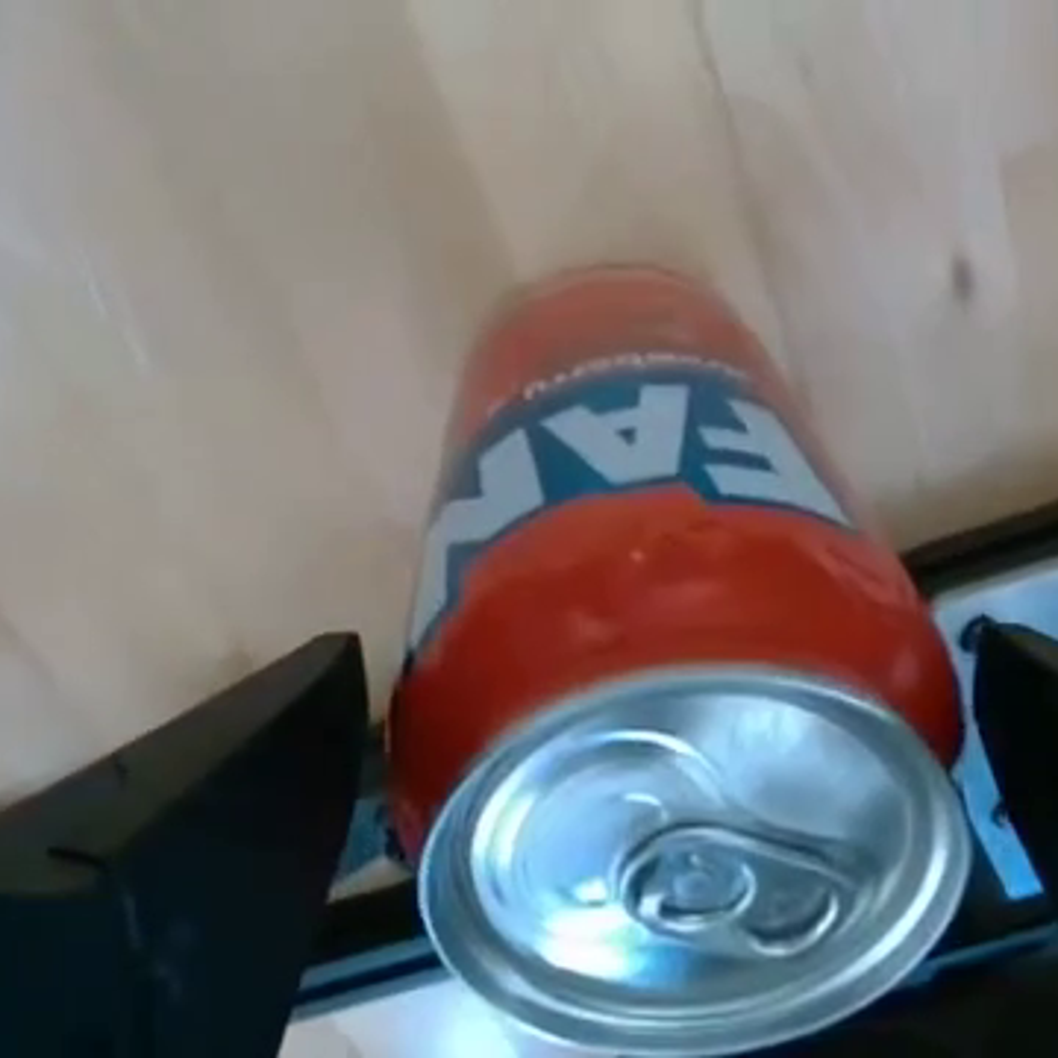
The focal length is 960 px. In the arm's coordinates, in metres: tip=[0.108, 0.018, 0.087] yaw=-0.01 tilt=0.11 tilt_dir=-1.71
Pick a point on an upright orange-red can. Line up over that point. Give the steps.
Upright orange-red can: pixel (656, 662)
Going straight down, the gripper lands at: (668, 685)
Offset right in the picture: about -0.003 m
Offset up in the picture: about 0.019 m
Picture right, in the arm's axes = (cos(yaw), sin(yaw)) = (cos(-0.01), sin(-0.01)) = (1.000, -0.010)
Picture up, in the arm's axes = (-sin(yaw), cos(yaw)) = (0.010, 1.000)
Move = offset right * picture right + offset up * picture up = -0.003 * (1.000, -0.010) + 0.019 * (0.010, 1.000) = (-0.003, 0.019) m
Goal = tip + move = (0.108, 0.018) + (-0.003, 0.019) = (0.105, 0.037) m
Distance to move = sqrt((-0.003)^2 + 0.019^2) = 0.019 m
Lined up already (within 0.02 m)? 0.019 < 0.02, so yes
